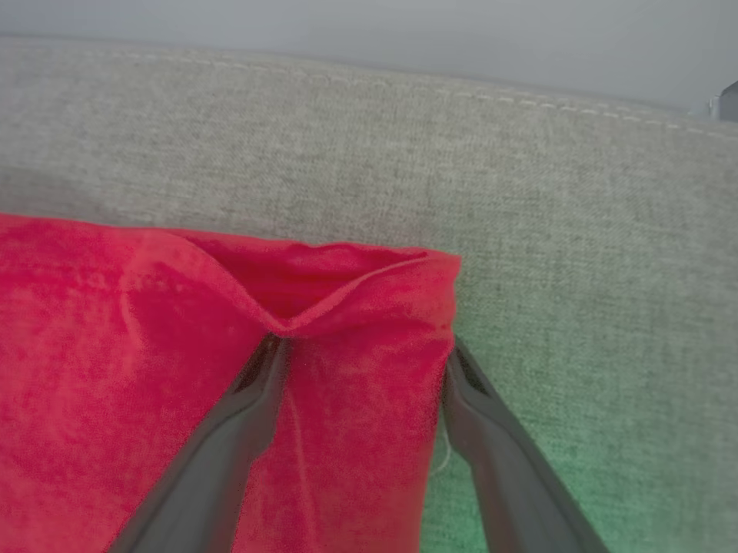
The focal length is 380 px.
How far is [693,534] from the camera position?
11.0 centimetres

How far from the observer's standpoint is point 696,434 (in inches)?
4.31

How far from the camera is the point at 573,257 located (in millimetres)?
127

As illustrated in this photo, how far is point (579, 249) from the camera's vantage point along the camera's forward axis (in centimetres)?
12.7

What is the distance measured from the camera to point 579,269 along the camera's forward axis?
12.7cm

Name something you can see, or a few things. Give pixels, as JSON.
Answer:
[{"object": "garment", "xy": [58, 369]}]
